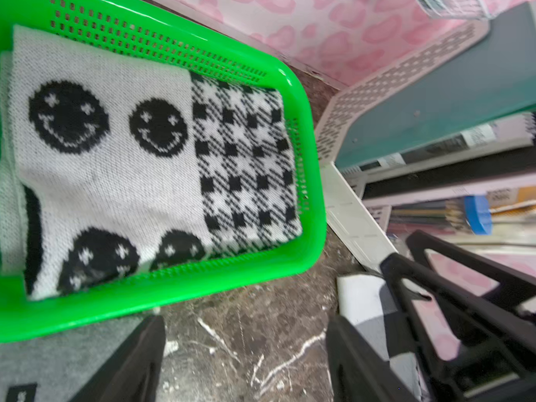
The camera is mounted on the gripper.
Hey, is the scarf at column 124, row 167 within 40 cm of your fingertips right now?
Yes
